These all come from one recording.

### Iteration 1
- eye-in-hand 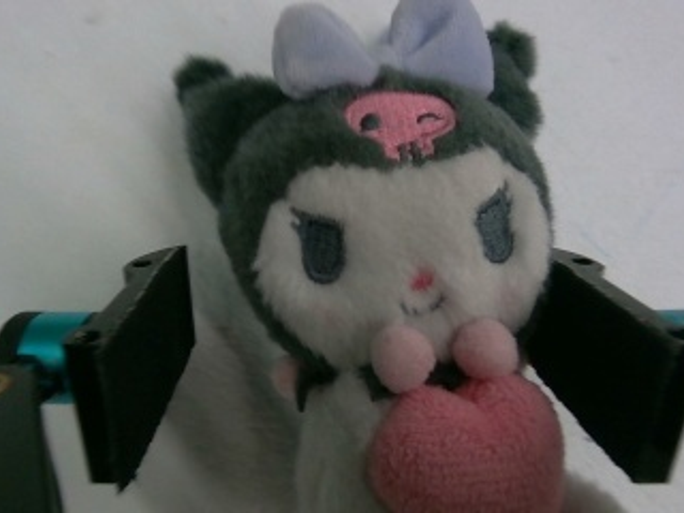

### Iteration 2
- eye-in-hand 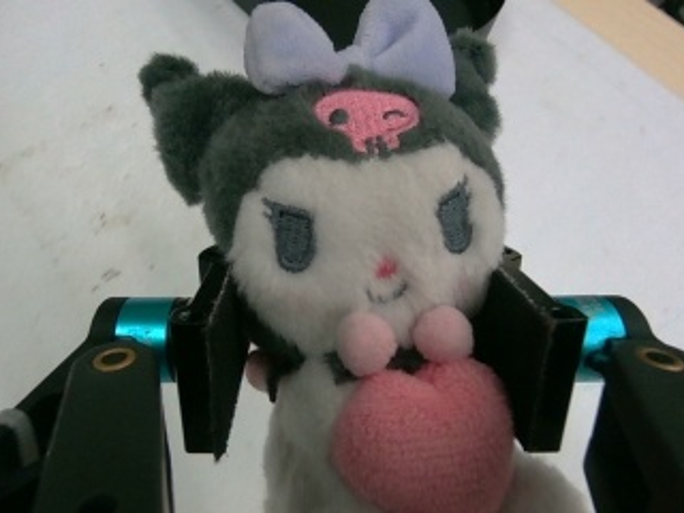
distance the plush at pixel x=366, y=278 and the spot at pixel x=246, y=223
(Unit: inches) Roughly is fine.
1 inch.
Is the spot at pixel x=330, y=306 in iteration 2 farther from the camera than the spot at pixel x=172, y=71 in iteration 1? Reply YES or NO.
NO.
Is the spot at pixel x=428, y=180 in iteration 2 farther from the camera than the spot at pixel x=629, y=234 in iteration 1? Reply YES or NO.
NO.
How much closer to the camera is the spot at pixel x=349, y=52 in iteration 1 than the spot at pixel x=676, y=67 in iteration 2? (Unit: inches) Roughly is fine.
10 inches.
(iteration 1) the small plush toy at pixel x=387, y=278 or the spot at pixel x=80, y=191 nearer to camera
The small plush toy at pixel x=387, y=278.
